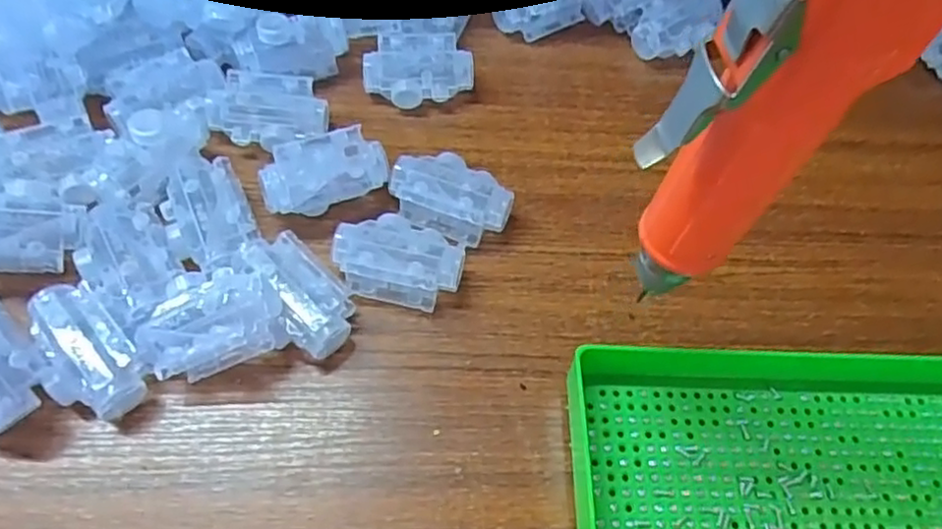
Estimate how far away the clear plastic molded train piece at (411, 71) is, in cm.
44.9
